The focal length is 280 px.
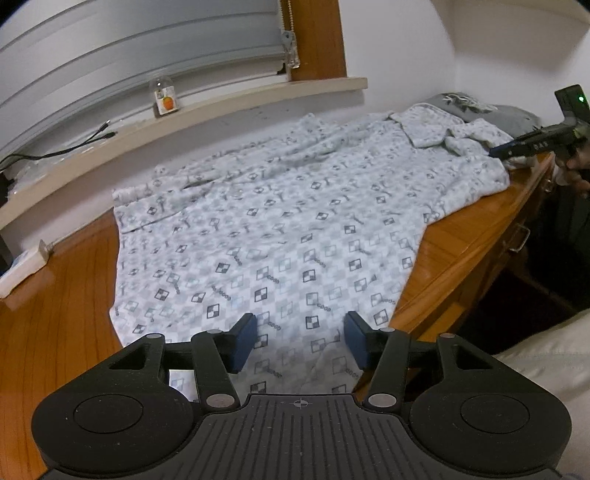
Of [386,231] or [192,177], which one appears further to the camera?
[192,177]

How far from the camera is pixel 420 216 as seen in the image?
9.43 inches

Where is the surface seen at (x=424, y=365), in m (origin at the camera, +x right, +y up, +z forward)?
(0.044, -0.040, 0.085)

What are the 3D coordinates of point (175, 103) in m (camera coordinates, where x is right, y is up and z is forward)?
(-0.218, 0.258, 0.391)

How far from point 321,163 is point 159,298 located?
277mm

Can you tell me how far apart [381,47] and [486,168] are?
0.457 meters

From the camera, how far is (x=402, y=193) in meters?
0.284

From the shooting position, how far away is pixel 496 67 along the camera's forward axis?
0.594 meters

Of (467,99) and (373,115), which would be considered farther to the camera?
(467,99)

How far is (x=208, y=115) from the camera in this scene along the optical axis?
1.264 feet

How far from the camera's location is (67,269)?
0.863 ft

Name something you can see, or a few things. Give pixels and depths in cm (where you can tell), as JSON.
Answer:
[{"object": "drawer handle", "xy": [520, 236], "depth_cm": 37.0}, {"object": "small jar", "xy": [165, 97], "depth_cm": 37.1}, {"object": "wooden table", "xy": [461, 236], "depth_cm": 22.2}, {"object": "white shirt", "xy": [295, 229], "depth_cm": 25.2}, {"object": "white box", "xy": [22, 271]}, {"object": "grey printed T-shirt", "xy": [479, 107], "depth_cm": 57.6}]

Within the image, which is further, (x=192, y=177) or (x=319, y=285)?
(x=192, y=177)

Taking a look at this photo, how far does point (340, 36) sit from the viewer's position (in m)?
0.449

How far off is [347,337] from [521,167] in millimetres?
433

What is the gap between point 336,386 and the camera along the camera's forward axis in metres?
0.141

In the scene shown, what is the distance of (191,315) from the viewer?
7.25 inches

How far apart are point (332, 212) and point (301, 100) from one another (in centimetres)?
36.1
